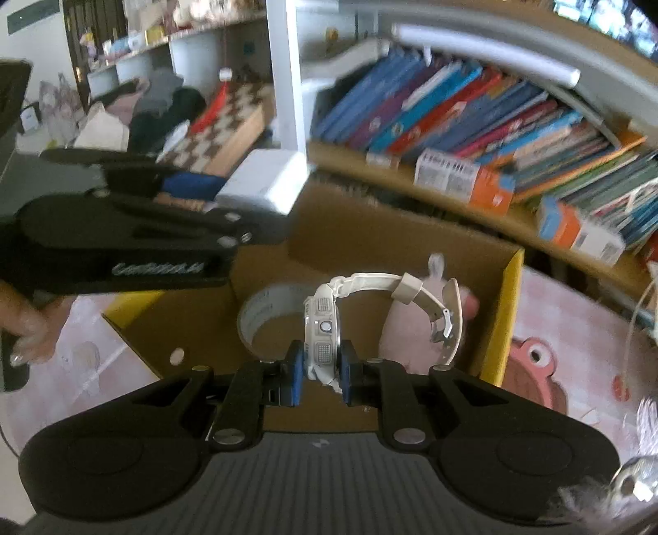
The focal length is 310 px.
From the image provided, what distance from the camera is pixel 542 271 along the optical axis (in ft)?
1.494

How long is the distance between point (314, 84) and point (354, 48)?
9.9 cm

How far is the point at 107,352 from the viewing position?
0.286m

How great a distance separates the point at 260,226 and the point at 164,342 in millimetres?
154

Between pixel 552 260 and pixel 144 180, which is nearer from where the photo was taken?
pixel 144 180

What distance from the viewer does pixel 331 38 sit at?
0.449 meters

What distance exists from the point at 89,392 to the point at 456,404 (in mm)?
353

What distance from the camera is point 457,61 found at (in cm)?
31.6

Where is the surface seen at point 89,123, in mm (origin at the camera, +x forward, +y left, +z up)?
(430, 461, 303)

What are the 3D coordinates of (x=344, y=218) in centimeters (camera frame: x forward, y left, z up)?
(28.5, -2.3, 5.3)

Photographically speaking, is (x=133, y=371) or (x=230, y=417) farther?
(x=133, y=371)

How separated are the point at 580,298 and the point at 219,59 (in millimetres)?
963

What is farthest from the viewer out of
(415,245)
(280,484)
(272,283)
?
(272,283)

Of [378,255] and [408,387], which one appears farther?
[378,255]

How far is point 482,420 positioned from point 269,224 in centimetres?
13.7

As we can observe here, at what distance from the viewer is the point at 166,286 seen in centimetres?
9.7

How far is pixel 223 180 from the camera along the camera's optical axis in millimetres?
191

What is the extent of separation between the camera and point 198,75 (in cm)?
64.3

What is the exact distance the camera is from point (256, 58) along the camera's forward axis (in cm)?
70.7

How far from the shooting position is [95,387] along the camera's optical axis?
253 millimetres

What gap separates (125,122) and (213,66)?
0.347 m

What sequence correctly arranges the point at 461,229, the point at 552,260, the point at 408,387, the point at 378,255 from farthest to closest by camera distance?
the point at 552,260
the point at 378,255
the point at 461,229
the point at 408,387

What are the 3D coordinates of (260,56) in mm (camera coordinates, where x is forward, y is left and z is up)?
(697, 164, 614)
